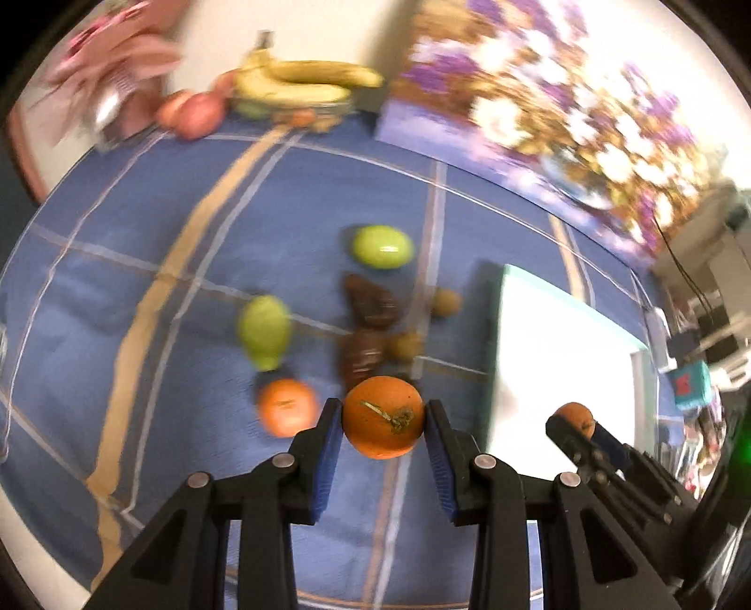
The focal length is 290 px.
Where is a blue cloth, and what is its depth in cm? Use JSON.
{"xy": [384, 543], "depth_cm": 16.6}
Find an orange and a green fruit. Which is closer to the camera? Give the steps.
Orange: at (384, 411), depth ≈ 10.8 cm
Green fruit: at (379, 246), depth ≈ 23.1 cm
Depths: 10.8 < 23.1
Answer: orange
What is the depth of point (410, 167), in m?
0.33
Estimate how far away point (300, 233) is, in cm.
24.8
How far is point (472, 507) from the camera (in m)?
0.06
